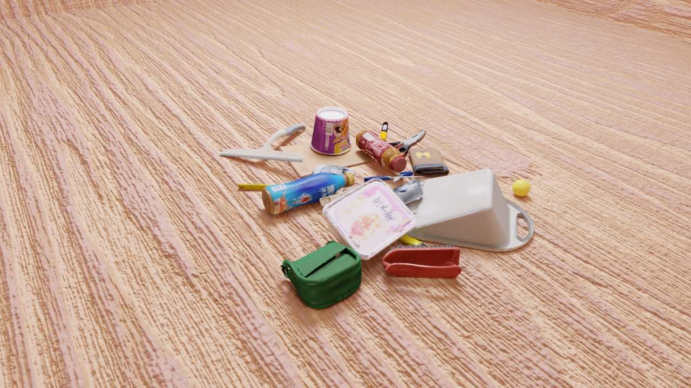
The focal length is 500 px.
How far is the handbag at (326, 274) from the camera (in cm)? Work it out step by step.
Opposite edges: (294, 287), (361, 260)
Actual size ≈ 13.3 cm
Size in the image = √((361 − 294)² + (287 − 260)²) = 72 px
Distance from the camera = focal length × actual size / size in the image = 500 × 13.3 / 72 = 92.4 cm
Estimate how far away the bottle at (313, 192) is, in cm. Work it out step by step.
Opposite edges: (262, 202), (354, 176)
Actual size ≈ 21.6 cm
Size in the image = √((354 − 262)² + (202 − 176)²) = 96 px
Distance from the camera = focal length × actual size / size in the image = 500 × 21.6 / 96 = 112.5 cm
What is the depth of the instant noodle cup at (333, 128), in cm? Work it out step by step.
Opposite edges: (330, 106), (330, 155)
Actual size ≈ 13.0 cm
Size in the image = 155 − 106 = 49 px
Distance from the camera = focal length × actual size / size in the image = 500 × 13.0 / 49 = 132.7 cm
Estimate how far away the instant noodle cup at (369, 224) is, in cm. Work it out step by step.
Opposite edges: (340, 239), (399, 197)
Actual size ≈ 14.8 cm
Size in the image = √((399 − 340)² + (239 − 197)²) = 72 px
Distance from the camera = focal length × actual size / size in the image = 500 × 14.8 / 72 = 102.8 cm
